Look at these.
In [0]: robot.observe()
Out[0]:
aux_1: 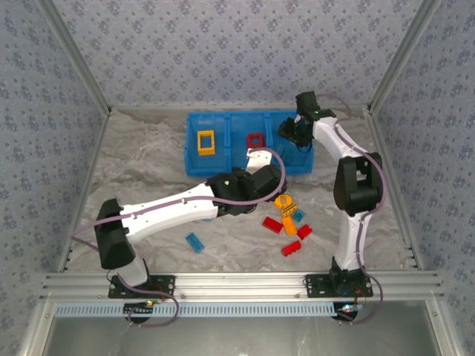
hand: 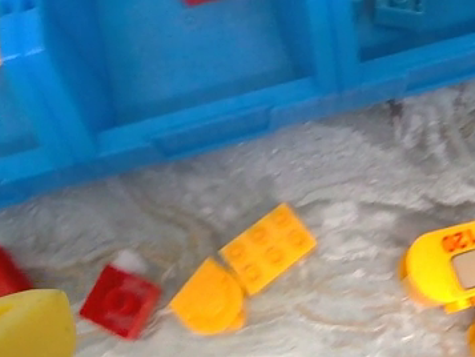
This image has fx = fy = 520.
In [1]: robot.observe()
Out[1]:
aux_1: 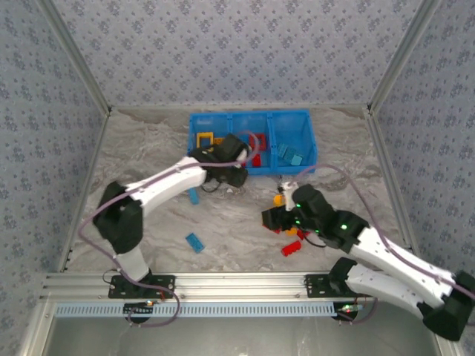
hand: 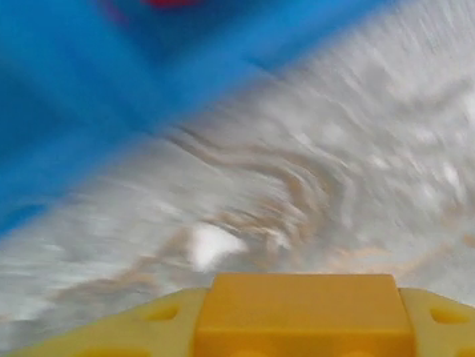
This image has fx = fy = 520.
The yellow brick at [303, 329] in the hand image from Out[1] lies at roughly 7 cm from the camera.
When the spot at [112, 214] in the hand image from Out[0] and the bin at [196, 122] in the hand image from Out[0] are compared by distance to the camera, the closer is the bin at [196, 122] in the hand image from Out[0].
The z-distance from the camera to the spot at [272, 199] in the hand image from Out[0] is 33 cm.
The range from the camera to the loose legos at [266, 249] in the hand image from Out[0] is 30 cm.
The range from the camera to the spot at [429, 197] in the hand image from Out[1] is 22 cm.
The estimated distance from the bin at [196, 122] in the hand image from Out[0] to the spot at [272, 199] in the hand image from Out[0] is 7 cm.
